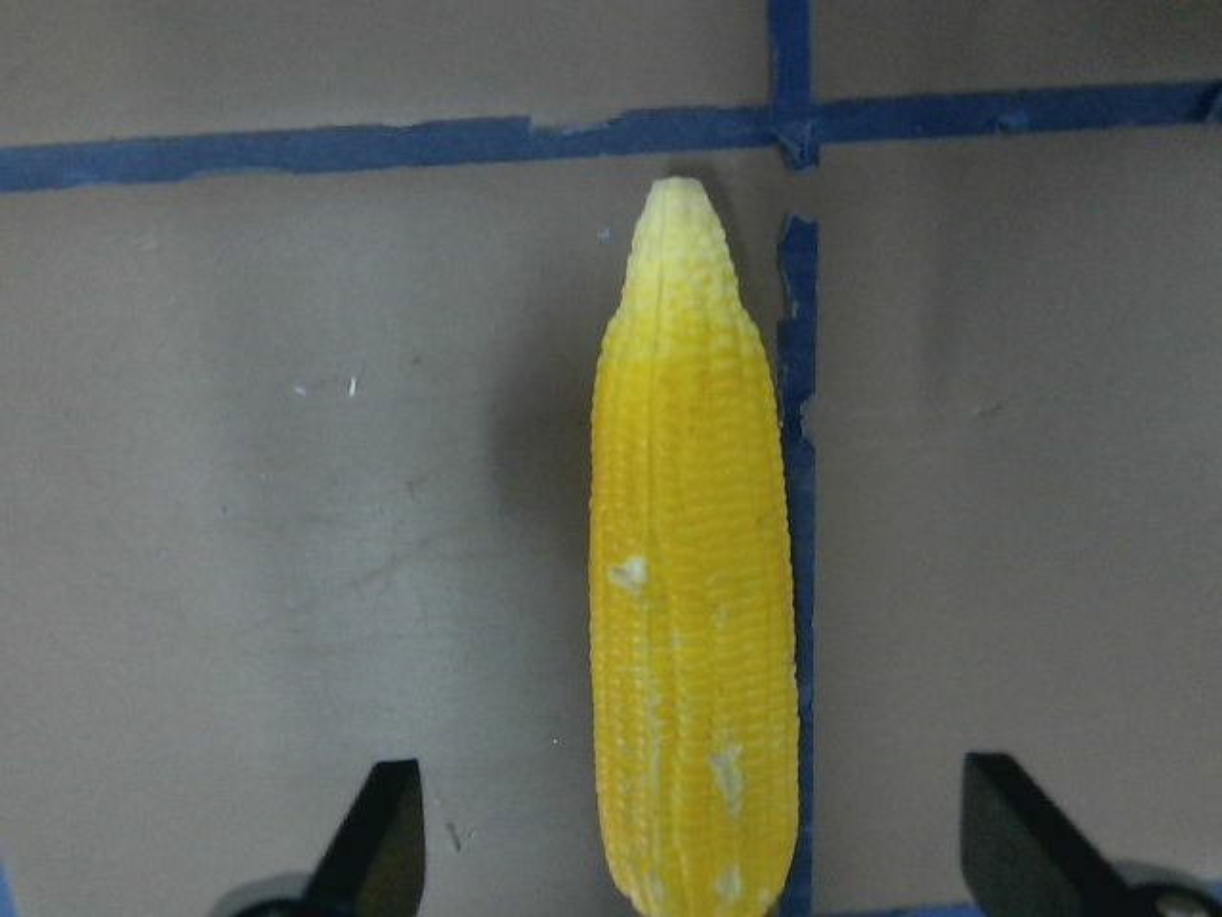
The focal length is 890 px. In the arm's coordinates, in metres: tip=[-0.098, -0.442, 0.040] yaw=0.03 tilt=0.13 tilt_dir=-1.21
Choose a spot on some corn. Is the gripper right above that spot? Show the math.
Corn: pixel (690, 535)
Going straight down, the gripper lands at: (666, 686)
Error right in the image ≈ 0.005 m
Error up in the image ≈ 0.034 m
Image right, in the arm's axes = (cos(yaw), sin(yaw)) = (cos(0.03), sin(0.03)) = (1.000, 0.030)
Image up, in the arm's axes = (-sin(yaw), cos(yaw)) = (-0.030, 1.000)
Move = error right · image right + error up · image up = 0.005 · (1.000, 0.030) + 0.034 · (-0.030, 1.000) = (0.004, 0.034) m
Target = tip + move = (-0.098, -0.442) + (0.004, 0.034) = (-0.094, -0.408) m
Length of the move = √(0.004² + 0.034²) = 0.034 m
Lined up (within 0.02 m)? 0.034 ≥ 0.02, so no
